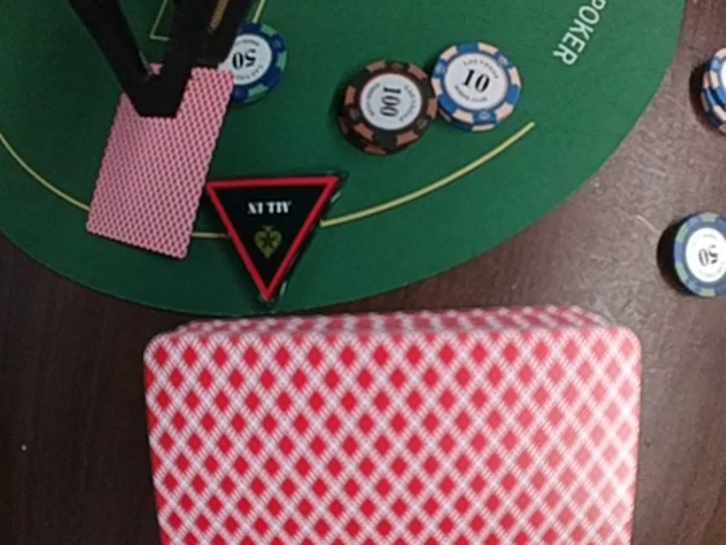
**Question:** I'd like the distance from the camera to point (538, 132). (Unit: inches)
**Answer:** That's 9.3 inches.

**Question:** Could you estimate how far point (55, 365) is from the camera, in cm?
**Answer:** Close to 24.8 centimeters.

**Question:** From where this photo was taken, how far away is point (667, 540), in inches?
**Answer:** It's roughly 8.8 inches from the lens.

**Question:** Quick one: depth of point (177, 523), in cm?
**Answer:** It's 6.2 centimeters away.

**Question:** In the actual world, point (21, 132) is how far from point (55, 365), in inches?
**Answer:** Estimated: 5.1 inches.

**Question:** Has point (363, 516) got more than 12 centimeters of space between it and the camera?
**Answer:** no

